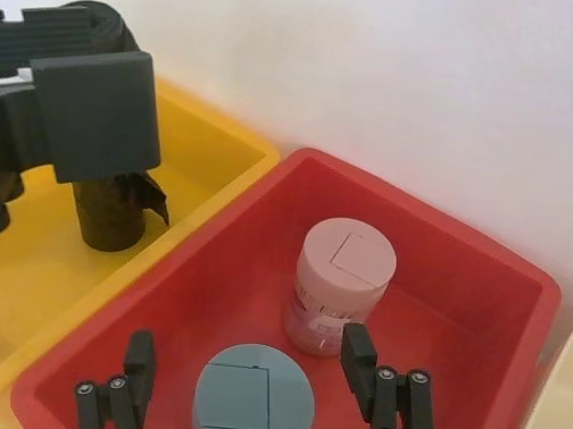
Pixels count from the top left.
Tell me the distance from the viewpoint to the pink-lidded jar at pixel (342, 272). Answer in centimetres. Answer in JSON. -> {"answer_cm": 22.8}
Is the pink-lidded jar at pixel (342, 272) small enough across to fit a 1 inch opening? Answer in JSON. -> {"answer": false}
